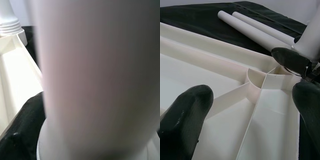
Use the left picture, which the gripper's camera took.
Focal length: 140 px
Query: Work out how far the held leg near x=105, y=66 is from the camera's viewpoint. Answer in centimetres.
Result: The camera is 5 centimetres from the held leg near x=105, y=66.
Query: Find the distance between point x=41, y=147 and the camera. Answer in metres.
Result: It's roughly 0.07 metres from the lens.
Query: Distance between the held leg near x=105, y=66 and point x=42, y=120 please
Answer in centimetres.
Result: Looks like 4 centimetres.
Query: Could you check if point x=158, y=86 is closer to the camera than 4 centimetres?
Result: no
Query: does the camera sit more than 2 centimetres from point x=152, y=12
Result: yes
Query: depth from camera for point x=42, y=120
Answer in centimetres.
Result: Approximately 7 centimetres.
